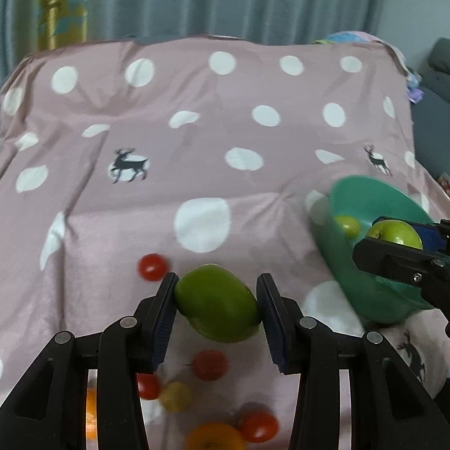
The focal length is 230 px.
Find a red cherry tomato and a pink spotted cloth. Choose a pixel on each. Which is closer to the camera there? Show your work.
Red cherry tomato: pixel (153, 266), depth ≈ 21.6 cm
Pink spotted cloth: pixel (234, 128), depth ≈ 46.9 cm
Compare the depths: 21.6 < 46.9
Closer: red cherry tomato
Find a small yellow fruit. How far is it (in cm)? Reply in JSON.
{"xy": [174, 398], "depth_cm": 13.3}
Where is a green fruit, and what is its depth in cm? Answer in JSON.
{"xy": [220, 307], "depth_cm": 9.2}
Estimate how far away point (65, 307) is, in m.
0.174
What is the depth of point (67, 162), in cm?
33.8
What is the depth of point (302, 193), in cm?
32.3
